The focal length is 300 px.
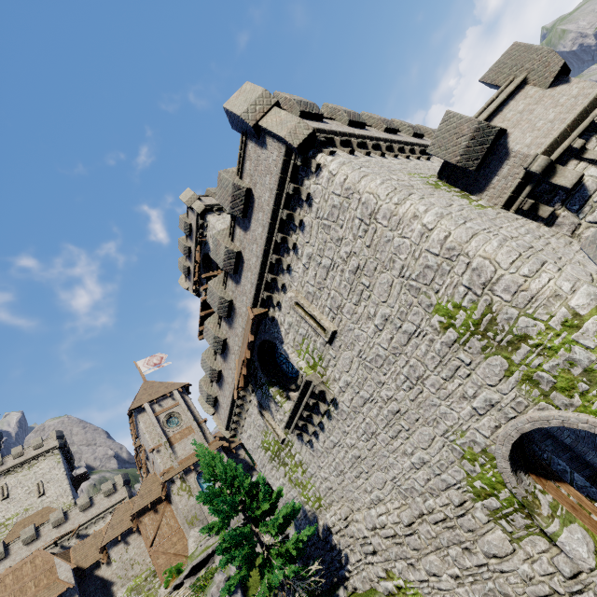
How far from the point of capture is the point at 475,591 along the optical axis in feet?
29.6

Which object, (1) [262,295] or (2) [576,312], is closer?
(2) [576,312]

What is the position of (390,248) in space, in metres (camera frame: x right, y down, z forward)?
(2.70, -1.47, 8.77)

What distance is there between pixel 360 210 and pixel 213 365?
14.5 metres

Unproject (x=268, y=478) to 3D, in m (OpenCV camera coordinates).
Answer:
(-1.98, 11.81, 19.53)

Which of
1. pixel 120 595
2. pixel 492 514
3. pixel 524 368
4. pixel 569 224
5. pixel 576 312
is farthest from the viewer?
pixel 120 595

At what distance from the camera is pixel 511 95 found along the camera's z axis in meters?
10.2

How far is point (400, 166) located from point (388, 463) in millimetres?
11137

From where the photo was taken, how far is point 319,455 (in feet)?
47.2

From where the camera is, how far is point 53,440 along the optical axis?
51562 mm

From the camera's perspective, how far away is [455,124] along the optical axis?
985 cm

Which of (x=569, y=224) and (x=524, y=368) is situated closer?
(x=524, y=368)

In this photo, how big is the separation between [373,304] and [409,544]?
28.8 ft

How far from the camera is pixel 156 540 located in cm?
2828

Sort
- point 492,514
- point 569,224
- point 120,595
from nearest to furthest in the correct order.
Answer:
1. point 492,514
2. point 569,224
3. point 120,595

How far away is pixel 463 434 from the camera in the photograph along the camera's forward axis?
862 cm

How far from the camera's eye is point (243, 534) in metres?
12.8

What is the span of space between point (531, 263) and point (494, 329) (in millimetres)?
1711

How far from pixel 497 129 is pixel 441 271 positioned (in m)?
5.35

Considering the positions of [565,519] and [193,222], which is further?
[193,222]

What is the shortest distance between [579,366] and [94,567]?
144 ft

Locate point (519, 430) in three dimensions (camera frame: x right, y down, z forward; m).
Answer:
(5.44, 3.26, 7.36)

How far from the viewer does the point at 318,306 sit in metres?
11.7
